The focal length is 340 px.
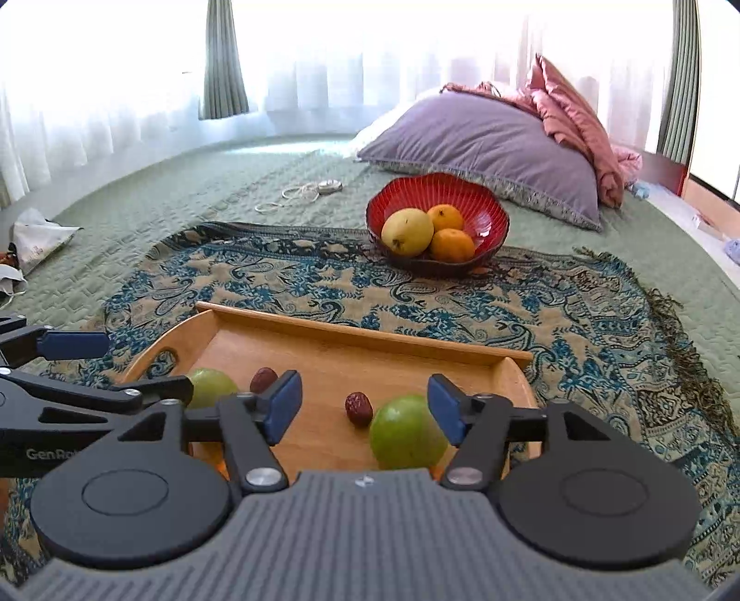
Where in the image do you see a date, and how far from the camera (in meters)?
(358,407), 0.270 meters

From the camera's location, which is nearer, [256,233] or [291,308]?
[291,308]

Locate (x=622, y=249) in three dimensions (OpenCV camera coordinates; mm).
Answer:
(535, -95, 572)

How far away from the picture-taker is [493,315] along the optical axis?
394mm

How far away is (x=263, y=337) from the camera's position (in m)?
0.36

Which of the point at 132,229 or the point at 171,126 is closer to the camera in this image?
the point at 132,229

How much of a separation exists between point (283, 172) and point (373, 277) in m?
0.65

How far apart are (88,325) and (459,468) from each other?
50.5cm

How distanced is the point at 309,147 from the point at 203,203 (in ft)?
2.12

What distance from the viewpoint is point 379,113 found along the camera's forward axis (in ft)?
4.68

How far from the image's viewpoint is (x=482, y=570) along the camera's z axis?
34 millimetres

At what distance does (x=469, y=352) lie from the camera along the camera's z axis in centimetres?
32.2

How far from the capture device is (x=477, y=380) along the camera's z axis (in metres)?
0.31

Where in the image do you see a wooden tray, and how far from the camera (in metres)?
(351, 333), 0.344 metres

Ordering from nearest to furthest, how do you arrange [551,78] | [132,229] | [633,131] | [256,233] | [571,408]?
1. [571,408]
2. [256,233]
3. [132,229]
4. [551,78]
5. [633,131]

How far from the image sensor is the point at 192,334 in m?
0.34

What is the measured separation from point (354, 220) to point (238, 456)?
606 mm

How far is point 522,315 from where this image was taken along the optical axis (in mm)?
401

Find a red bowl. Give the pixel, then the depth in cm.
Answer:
[437, 194], 55.9 cm

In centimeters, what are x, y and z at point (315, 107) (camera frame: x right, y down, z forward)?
(-24.6, -90.3, 147.4)
